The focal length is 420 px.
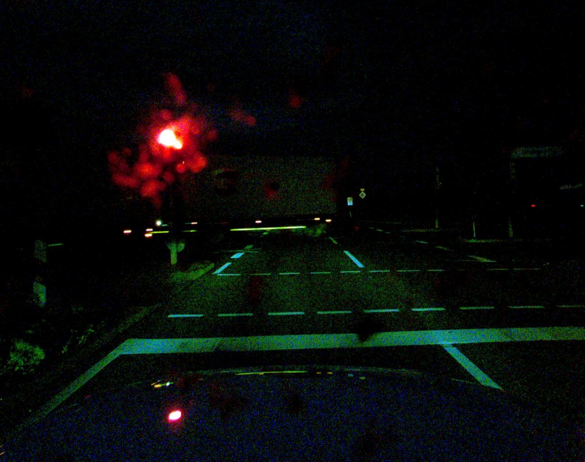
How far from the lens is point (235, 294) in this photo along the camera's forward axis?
25.0ft

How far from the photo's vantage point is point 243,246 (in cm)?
1729

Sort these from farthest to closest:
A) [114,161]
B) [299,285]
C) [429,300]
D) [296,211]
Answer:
[296,211], [114,161], [299,285], [429,300]

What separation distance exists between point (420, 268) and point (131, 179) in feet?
38.2

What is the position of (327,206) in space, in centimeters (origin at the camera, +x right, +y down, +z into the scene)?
(168, -120, 2068)

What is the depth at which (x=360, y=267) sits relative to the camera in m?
10.6

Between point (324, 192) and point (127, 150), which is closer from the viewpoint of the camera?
point (127, 150)

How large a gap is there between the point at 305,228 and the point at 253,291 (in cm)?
1321

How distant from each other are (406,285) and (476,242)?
33.4 ft

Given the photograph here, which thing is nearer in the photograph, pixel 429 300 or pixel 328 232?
pixel 429 300

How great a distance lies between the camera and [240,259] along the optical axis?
12.9 meters

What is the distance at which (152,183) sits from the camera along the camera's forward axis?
1739cm

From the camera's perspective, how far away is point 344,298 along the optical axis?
7072 millimetres

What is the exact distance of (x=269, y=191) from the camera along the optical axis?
1972 centimetres

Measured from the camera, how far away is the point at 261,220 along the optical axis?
66.4 feet

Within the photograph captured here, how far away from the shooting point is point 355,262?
1155cm

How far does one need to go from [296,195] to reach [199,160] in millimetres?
4823

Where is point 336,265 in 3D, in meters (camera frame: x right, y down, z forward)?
(1.15, 0.87, 11.10)

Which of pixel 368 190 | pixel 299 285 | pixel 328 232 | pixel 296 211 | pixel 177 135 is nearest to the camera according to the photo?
pixel 299 285

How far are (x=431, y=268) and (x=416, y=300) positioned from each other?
3.86 meters

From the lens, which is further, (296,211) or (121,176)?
(296,211)

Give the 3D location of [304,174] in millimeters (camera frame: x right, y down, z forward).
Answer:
(592, -2677, 20273)

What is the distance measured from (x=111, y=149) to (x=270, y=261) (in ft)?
27.2
